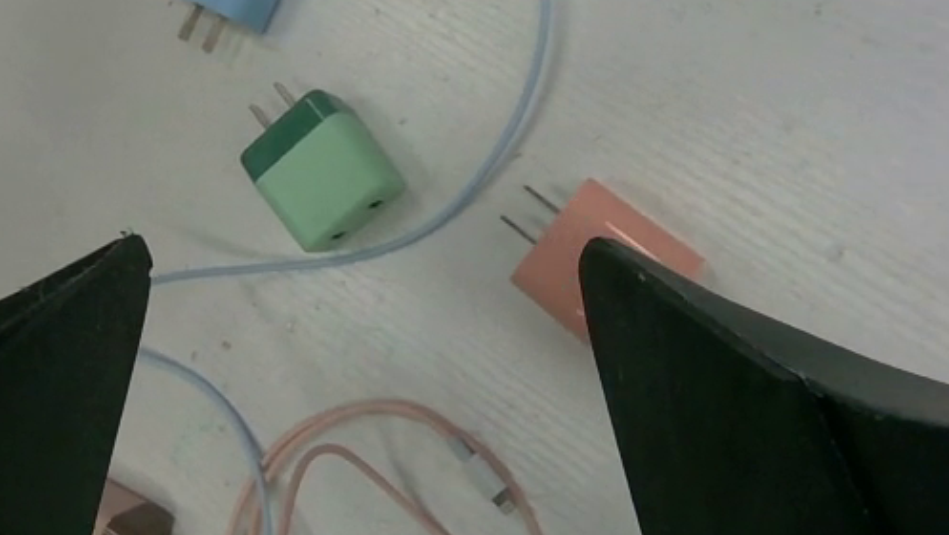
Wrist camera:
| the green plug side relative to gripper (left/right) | Left. |
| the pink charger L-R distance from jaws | Right by 6.9 cm. |
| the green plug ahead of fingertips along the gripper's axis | 8.4 cm. |
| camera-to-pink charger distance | 22.6 cm. |
